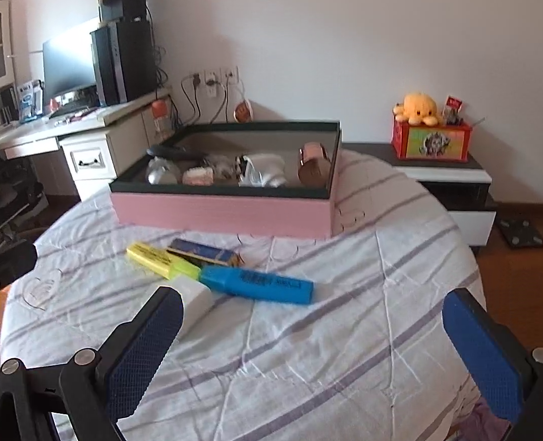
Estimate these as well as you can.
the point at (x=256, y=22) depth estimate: 1206mm.
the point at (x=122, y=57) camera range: 1081mm.
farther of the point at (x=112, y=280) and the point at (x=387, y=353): The point at (x=112, y=280).
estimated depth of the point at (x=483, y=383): 65mm.
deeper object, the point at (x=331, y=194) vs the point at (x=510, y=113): The point at (x=510, y=113).
